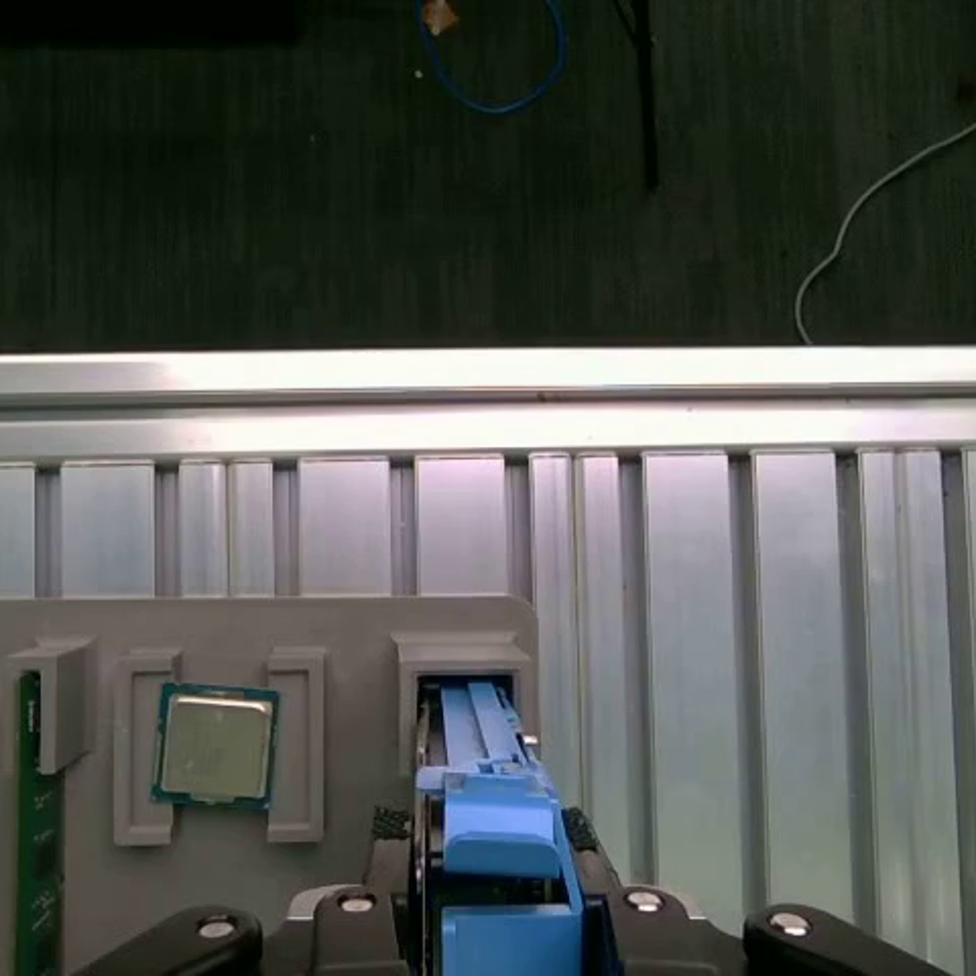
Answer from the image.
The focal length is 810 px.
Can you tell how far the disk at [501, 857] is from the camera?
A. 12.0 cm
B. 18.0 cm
A
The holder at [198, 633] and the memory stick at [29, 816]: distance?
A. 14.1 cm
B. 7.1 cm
B
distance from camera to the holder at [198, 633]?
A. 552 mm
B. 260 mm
B
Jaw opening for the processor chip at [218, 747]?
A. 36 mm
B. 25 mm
A
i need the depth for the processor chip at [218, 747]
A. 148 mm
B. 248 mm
B
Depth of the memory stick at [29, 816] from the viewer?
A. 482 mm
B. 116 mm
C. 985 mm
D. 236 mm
D
